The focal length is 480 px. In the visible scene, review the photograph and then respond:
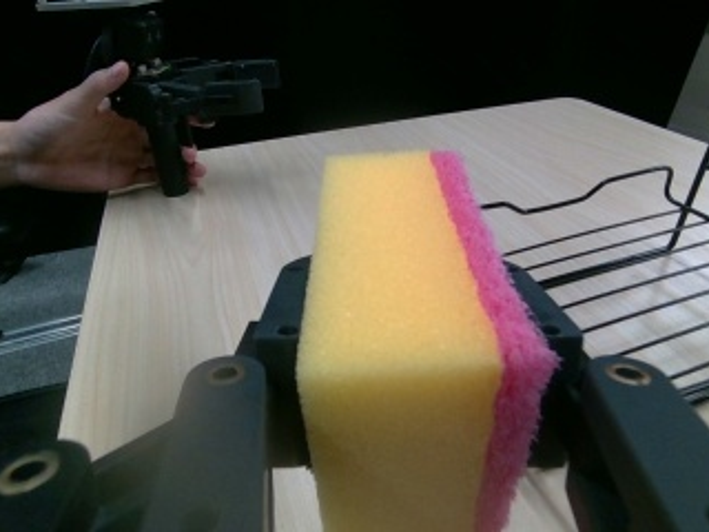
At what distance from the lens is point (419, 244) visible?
70mm

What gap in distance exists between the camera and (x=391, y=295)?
0.202ft

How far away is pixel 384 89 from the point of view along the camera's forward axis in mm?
937

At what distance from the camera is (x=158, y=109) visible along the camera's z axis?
1.140 ft

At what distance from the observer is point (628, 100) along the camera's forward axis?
3.686 ft

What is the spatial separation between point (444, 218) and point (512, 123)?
550mm

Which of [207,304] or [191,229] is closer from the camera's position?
[207,304]

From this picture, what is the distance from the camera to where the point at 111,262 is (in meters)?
0.351

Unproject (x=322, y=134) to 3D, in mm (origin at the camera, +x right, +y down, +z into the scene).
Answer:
(-37, -154, 563)

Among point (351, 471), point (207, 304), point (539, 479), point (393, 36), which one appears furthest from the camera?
point (393, 36)

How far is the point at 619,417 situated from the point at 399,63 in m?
0.953

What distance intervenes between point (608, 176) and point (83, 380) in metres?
0.443

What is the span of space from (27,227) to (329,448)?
17.87 inches

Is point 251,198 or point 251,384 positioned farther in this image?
point 251,198

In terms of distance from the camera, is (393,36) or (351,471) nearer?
(351,471)

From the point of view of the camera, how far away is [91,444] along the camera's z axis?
0.222 metres

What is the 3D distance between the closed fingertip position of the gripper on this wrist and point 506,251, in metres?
0.250

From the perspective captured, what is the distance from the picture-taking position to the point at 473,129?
1.828 feet

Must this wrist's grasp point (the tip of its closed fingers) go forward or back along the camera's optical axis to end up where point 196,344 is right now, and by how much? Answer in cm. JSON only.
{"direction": "forward", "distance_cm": 16.2}

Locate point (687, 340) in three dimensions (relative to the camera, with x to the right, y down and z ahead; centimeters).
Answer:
(18.2, 4.0, 25.9)

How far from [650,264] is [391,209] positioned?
307 mm

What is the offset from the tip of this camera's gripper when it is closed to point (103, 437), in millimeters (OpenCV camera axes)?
(-127, 74, 112)

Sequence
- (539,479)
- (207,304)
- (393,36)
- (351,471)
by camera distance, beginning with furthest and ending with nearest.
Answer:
1. (393,36)
2. (207,304)
3. (539,479)
4. (351,471)

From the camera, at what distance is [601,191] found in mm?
411

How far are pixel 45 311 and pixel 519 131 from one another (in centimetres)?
138.5

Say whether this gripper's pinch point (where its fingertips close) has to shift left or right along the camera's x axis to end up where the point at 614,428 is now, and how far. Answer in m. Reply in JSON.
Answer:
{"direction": "right", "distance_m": 0.023}

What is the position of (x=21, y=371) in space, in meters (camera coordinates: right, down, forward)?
(-0.821, 0.259, 1.184)
